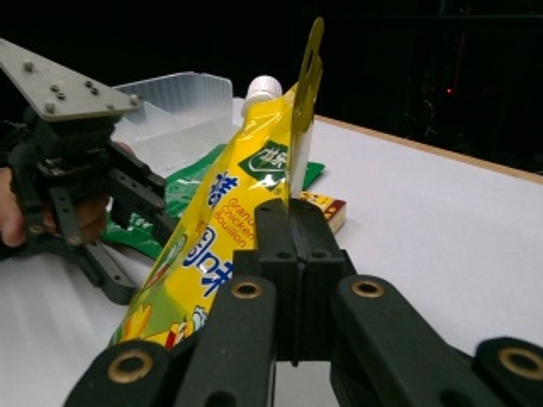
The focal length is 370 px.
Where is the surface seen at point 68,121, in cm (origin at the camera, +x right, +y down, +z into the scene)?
(-12.4, -5.1, 22.0)

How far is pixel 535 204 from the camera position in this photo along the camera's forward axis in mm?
366

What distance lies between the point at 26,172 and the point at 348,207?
280mm

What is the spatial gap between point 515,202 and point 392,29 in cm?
108.3

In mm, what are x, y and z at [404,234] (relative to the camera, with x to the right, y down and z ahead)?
(118, 28, 334)

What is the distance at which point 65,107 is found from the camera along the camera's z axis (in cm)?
20.8

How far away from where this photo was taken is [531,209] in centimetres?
35.9

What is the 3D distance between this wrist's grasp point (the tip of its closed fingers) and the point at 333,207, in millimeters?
228

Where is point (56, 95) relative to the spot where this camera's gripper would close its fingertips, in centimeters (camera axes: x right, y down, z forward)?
(-12.9, -7.0, 9.7)

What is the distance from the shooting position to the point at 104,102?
0.740 ft

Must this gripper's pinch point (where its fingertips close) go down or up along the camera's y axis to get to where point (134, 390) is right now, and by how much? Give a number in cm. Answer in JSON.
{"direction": "down", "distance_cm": 1.9}

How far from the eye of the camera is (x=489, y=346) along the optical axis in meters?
0.06

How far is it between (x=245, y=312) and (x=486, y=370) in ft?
0.12

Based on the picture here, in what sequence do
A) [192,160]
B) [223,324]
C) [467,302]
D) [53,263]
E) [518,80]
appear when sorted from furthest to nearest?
[518,80] > [192,160] > [53,263] > [467,302] > [223,324]

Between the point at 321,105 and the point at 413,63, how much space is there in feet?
1.39

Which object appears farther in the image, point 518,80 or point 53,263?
point 518,80

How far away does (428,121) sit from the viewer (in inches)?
77.22

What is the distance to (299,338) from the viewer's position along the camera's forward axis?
8.0 centimetres

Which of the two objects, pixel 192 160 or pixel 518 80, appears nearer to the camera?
pixel 192 160

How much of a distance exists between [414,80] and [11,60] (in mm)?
1779

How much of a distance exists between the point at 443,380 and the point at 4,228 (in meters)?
0.29

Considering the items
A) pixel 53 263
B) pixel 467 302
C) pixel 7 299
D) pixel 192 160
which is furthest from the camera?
pixel 192 160

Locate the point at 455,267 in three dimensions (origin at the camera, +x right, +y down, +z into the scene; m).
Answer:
(0.144, 0.050, 0.295)

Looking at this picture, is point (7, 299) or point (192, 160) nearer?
point (7, 299)

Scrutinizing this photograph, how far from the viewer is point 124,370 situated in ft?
0.17

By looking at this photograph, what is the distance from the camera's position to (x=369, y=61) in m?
1.59

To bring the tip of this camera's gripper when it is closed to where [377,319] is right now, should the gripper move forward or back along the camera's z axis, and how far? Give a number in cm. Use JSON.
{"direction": "back", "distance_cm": 5.1}
